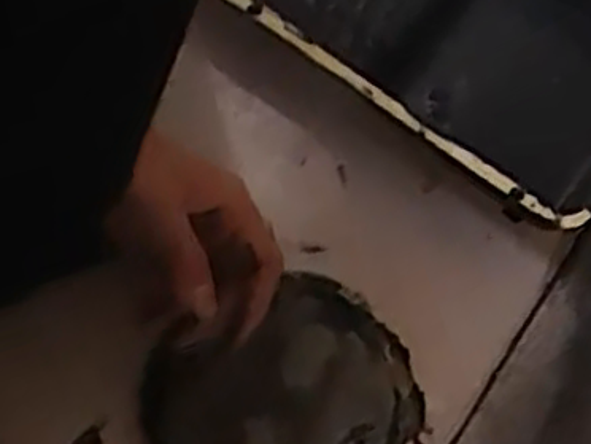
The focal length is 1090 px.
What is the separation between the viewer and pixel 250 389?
1.957 feet

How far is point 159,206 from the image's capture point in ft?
1.834

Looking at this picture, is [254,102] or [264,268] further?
[254,102]

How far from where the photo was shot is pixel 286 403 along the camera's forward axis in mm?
595

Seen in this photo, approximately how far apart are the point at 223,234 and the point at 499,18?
232 millimetres

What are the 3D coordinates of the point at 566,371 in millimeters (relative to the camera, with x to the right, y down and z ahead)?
(156, 86, 620)

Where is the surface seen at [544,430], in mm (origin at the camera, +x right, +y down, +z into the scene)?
(140, 117, 610)

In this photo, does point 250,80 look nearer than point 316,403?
No

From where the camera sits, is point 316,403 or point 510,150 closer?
point 316,403

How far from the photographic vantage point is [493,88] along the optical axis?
0.674 meters

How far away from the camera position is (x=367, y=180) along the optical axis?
2.169 feet

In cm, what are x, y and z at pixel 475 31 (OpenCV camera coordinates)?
(11.3, -12.0, 68.0)

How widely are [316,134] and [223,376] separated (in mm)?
162

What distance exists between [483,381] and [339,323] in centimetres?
9.0

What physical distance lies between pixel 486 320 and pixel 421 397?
0.059m

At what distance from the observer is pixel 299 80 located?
675mm

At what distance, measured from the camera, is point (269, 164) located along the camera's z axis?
66.5 cm

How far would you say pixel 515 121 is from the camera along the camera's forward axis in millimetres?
667

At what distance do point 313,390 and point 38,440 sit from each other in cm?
15.6

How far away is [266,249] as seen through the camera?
1.944 feet

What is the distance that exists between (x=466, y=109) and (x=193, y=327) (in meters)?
0.224
